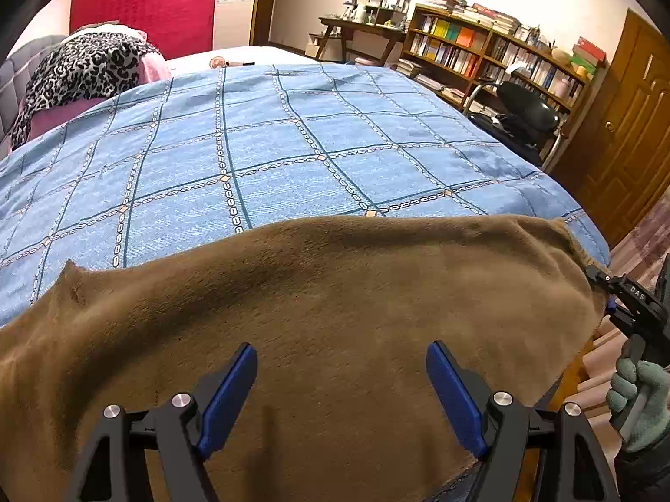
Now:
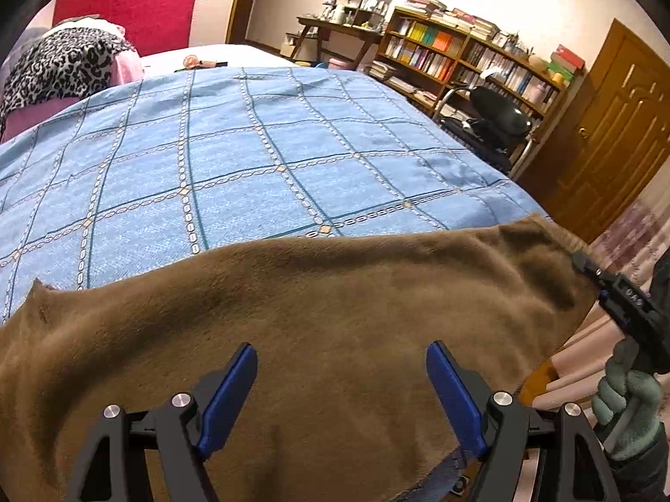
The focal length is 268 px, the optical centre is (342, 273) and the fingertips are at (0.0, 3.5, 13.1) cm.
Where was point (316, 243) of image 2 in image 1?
[367, 221]
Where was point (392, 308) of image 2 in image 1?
[442, 288]
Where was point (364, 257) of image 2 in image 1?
[414, 237]
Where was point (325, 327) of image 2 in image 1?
[378, 304]
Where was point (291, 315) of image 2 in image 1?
[344, 291]
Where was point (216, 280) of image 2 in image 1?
[267, 255]
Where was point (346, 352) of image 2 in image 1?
[397, 331]
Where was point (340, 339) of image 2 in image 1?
[392, 317]
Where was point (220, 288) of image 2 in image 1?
[271, 263]
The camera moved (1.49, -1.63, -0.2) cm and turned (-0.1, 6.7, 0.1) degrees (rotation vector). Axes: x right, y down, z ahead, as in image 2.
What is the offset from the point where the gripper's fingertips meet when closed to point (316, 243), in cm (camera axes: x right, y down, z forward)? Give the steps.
Match in image 1: (367, 221)
Lens distortion: small
With the camera's turn undone = (367, 221) rotated by (0.1, -6.7, -0.1) degrees = (335, 221)
Shift in y = 221 - 243 = -22 px
Pixels from centre = 221 - 273 = -52 px
Depth = (focal length * move down - pixels from centre * move ahead) / shift = (268 * (-1.63) - (-52) * (-0.2)) / (-22) = (-436.84 - 10.4) / (-22) = -447.24 / (-22) = 20.3 cm
Right of the camera = (x - centre x) * depth / focal length = (316 - 342) * 20.3 / 268 = -2.0 cm
Down from the camera = (y - centre y) * depth / focal length = (243 - 273) * 20.3 / 268 = -2.3 cm
Offset = (right, down, depth) - fingertips = (-2.0, -2.3, 20.3) - (0.0, 3.5, 13.1) = (-2.0, -5.8, 7.2) cm
If I closed now, would that point be between the fingertips? no
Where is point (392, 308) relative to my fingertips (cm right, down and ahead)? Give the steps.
Match in image 1: (442, 288)
Lens distortion: small
With the camera's turn undone = (442, 288) rotated by (0.1, -6.7, -0.1) degrees = (408, 287)
Shift in y = 287 - 308 = -21 px
Pixels from centre = 287 - 273 = 14 px
Depth = (focal length * move down - pixels from centre * move ahead) / shift = (268 * (-1.63) - 14 * (-0.2)) / (-21) = (-436.84 - (-2.8)) / (-21) = -434.04 / (-21) = 20.7 cm
Right of the camera = (x - centre x) * depth / focal length = (392 - 342) * 20.7 / 268 = 3.9 cm
Down from the camera = (y - centre y) * depth / focal length = (308 - 273) * 20.7 / 268 = 2.7 cm
Offset = (right, down, depth) - fingertips = (3.9, 2.7, 20.7) - (0.0, 3.5, 13.1) = (3.9, -0.8, 7.6) cm
If I closed now, would that point be between the fingertips? no
